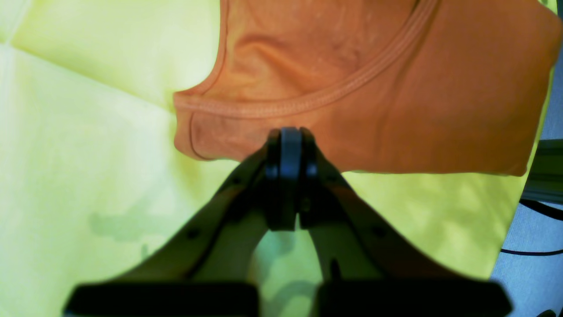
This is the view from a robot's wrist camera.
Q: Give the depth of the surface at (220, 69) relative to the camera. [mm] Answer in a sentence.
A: Measured from the camera, the surface at (220, 69) is 169 millimetres away.
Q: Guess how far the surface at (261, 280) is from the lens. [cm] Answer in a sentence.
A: In this image, the depth of the surface at (261, 280) is roughly 16.7 centimetres.
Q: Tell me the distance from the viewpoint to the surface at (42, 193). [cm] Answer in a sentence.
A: The distance between the lens and the surface at (42, 193) is 15.1 centimetres.
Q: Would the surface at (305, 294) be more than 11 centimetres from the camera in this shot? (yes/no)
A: Yes.
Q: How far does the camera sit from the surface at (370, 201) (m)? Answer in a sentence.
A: Relative to the camera, the surface at (370, 201) sits at a depth of 0.177 metres.
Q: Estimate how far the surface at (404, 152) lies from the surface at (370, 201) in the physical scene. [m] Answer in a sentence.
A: Taking depth into account, the surface at (370, 201) and the surface at (404, 152) are 0.046 metres apart.
